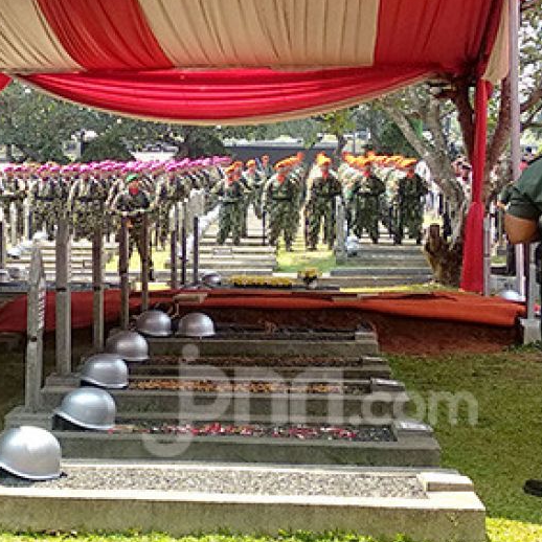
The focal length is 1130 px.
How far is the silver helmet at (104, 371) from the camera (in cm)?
535.5
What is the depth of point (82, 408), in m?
4.594
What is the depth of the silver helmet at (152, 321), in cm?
694.1
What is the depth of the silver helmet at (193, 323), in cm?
693.0
